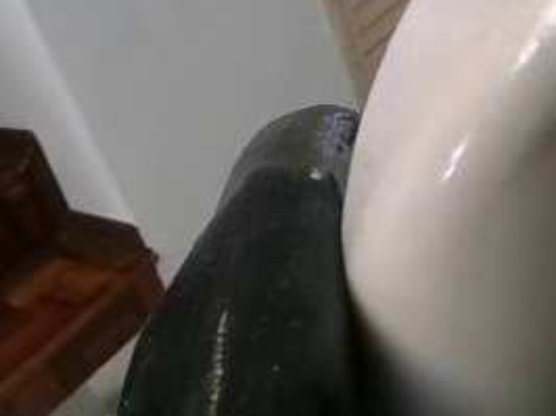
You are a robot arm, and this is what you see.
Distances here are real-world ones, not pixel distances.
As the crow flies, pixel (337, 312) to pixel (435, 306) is 0.007 metres.
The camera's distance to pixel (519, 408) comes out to 0.062 metres.
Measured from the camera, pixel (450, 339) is 0.059 metres away.
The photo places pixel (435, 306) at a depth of 0.059 metres.
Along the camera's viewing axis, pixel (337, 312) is 0.062 metres out.
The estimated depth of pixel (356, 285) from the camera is 0.063 metres.
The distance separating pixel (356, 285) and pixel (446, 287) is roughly 0.008 metres.
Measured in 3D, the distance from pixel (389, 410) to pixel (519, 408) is 0.010 metres.
